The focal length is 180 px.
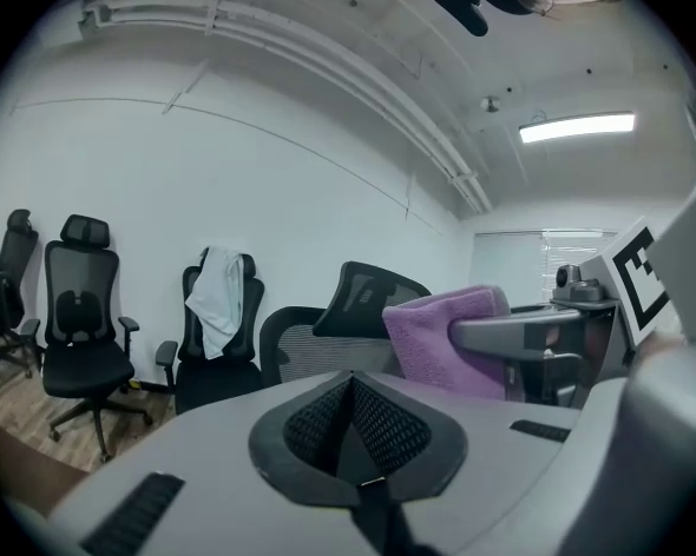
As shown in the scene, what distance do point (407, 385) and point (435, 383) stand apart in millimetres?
81

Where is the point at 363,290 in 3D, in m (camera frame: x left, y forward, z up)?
(-0.035, 0.393, -0.027)

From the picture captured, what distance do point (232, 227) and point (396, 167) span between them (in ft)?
6.074

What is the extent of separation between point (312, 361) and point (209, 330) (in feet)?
2.943

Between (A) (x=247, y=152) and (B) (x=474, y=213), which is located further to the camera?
(B) (x=474, y=213)

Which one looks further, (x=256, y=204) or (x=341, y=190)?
(x=341, y=190)

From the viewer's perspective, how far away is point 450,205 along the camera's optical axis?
2572mm

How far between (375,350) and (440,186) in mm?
2890

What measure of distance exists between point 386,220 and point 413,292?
150.1cm

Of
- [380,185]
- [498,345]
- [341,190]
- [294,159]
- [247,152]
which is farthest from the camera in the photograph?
[380,185]

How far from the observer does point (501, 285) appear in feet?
6.631

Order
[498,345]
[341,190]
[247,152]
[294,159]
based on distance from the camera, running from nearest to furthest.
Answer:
[498,345], [247,152], [294,159], [341,190]

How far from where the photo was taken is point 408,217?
1.999m

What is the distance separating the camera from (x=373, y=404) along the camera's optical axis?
0.267 feet

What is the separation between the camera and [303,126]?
50.62 inches

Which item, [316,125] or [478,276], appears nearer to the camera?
[316,125]

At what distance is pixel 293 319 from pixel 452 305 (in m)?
0.288

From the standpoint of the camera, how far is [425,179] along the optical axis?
2.201m

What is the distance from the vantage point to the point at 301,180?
131.3cm

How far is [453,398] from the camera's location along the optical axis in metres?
0.063

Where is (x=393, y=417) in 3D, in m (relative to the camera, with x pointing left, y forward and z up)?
(-0.021, 0.067, -0.064)

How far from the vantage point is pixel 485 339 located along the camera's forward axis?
0.377 ft

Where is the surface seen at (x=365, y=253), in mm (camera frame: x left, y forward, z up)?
(-161, 1670, 229)
